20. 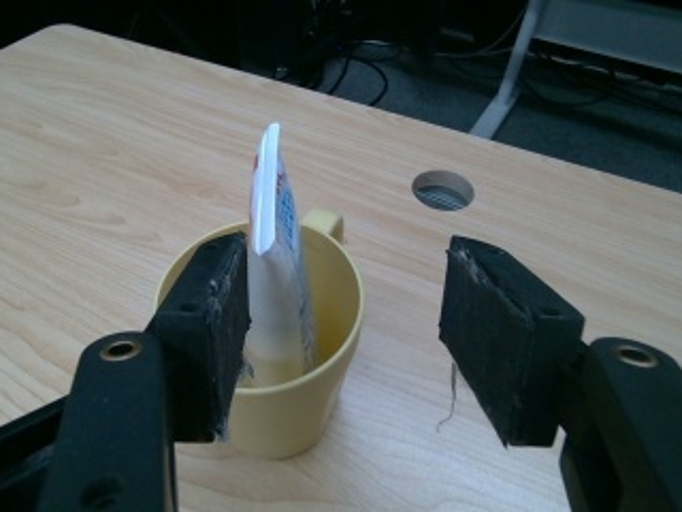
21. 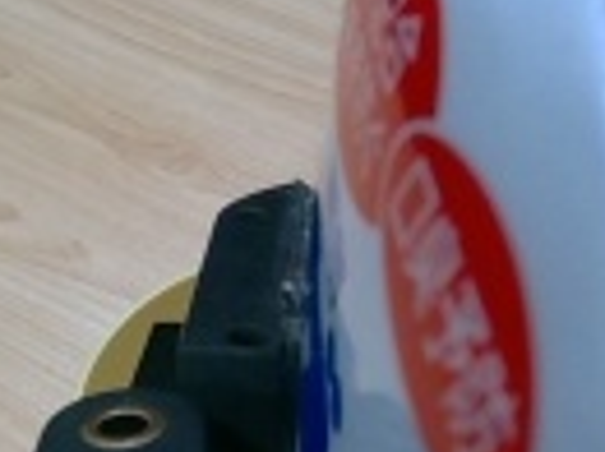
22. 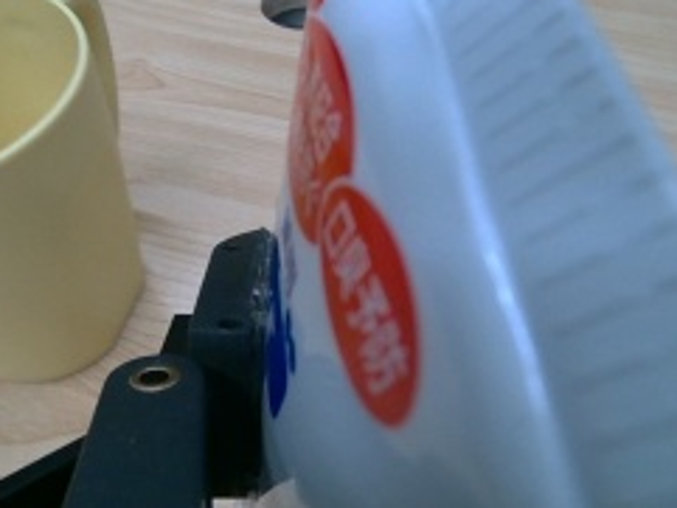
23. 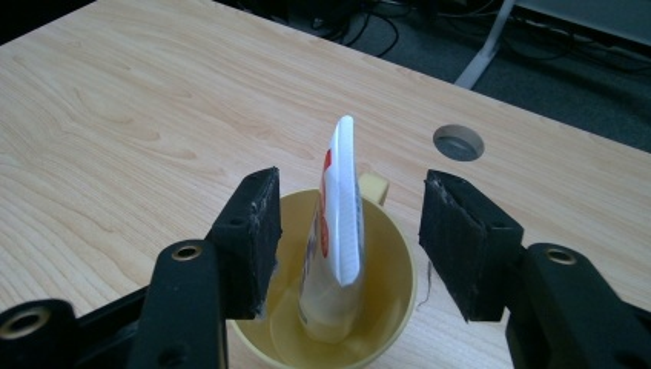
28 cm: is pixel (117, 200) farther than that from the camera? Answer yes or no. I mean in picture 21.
yes
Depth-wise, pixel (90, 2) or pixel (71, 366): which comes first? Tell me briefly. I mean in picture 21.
Pixel (71, 366), by the look of it.
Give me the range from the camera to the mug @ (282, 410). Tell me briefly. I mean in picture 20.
Approximately 17.9 cm.
